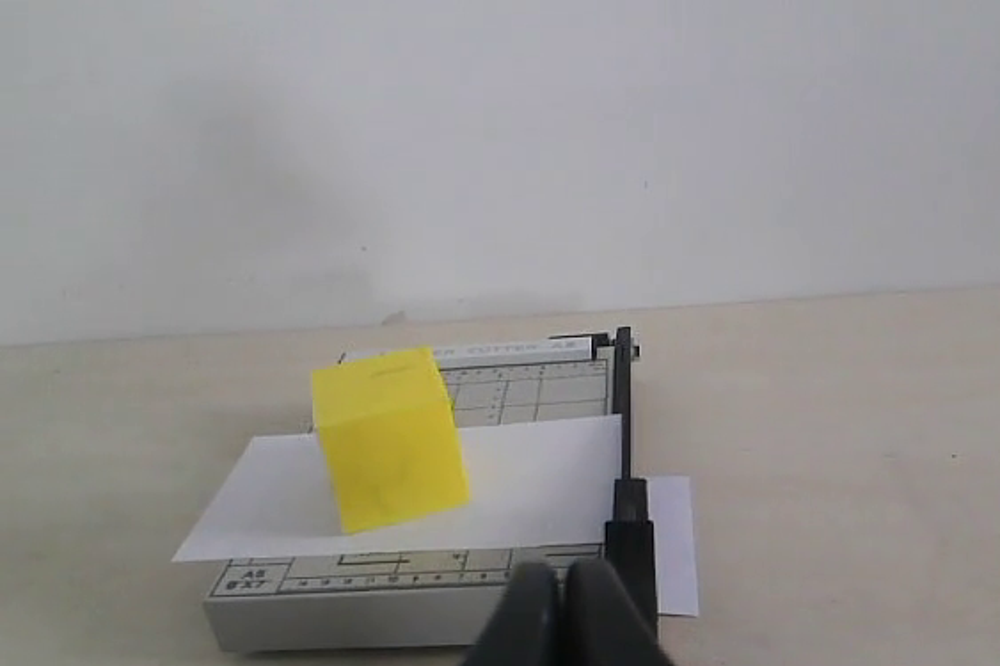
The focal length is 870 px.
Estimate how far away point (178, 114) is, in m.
0.639
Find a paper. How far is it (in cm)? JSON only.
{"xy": [542, 478], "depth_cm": 44.1}
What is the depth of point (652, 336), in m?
0.649
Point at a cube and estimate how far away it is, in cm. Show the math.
Location: (380, 409)
Endpoints: (368, 359), (408, 519)
Apparent span = sqrt((408 - 368)^2 + (519 - 359)^2) = 165 px
Actual span ≈ 8.2 cm
Distance from the camera = focal length * actual span / apparent span = 870 * 8.2 / 165 = 43.2 cm
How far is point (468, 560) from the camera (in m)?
0.391
